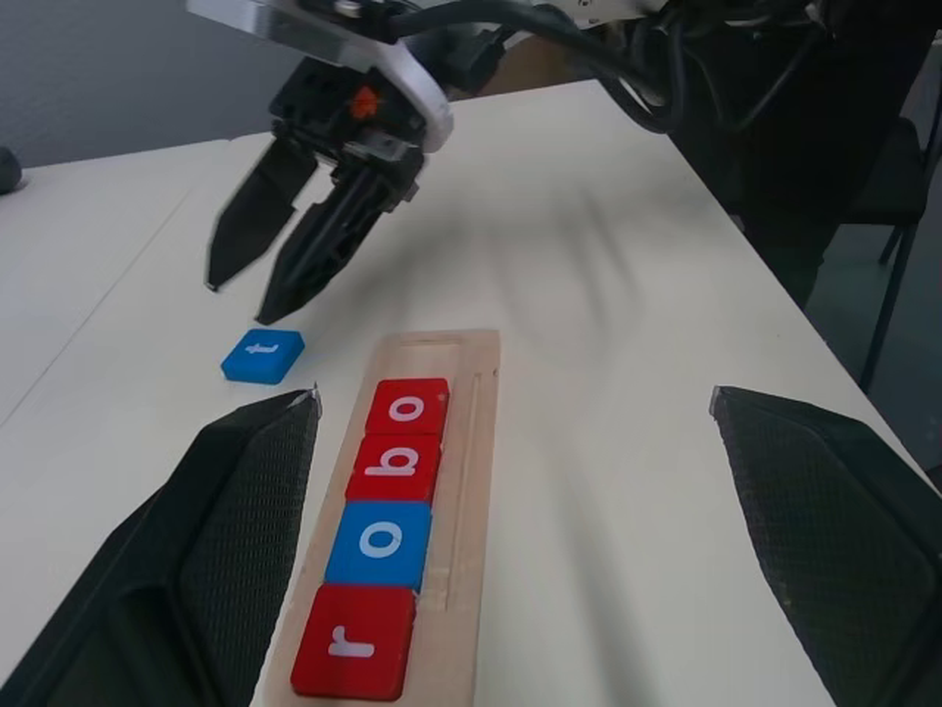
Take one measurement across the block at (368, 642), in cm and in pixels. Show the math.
Real size ≈ 3.4 cm
Edge pixels: (301, 639), (409, 645)
Apparent size = √((409 − 301)² + (645 − 639)²) = 108 px
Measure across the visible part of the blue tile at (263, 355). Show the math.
Real size ≈ 3.5 cm
Edge pixels: (231, 352), (294, 359)
Apparent size = √((294 − 231)² + (359 − 352)²) = 63 px
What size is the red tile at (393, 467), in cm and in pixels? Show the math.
Real size ≈ 3.3 cm
Edge pixels: (354, 466), (435, 469)
Apparent size = √((435 − 354)² + (469 − 466)²) = 81 px
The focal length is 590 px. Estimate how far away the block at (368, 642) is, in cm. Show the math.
Depth = focal length × real size ÷ apparent size = 590 × 3.4 ÷ 108 = 18.6 cm
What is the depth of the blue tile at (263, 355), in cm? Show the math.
Depth = focal length × real size ÷ apparent size = 590 × 3.5 ÷ 63 = 32.8 cm
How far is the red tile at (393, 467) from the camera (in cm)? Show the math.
Depth = focal length × real size ÷ apparent size = 590 × 3.3 ÷ 81 = 24.0 cm
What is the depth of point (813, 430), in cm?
7.6
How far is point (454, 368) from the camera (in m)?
0.285
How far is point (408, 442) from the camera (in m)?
0.243
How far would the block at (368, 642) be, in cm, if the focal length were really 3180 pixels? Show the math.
Depth = focal length × real size ÷ apparent size = 3180 × 3.4 ÷ 108 = 100.1 cm
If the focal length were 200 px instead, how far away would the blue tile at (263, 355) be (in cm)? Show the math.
Depth = focal length × real size ÷ apparent size = 200 × 3.5 ÷ 63 = 11.1 cm
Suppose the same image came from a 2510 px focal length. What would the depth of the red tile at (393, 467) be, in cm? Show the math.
Depth = focal length × real size ÷ apparent size = 2510 × 3.3 ÷ 81 = 102.3 cm
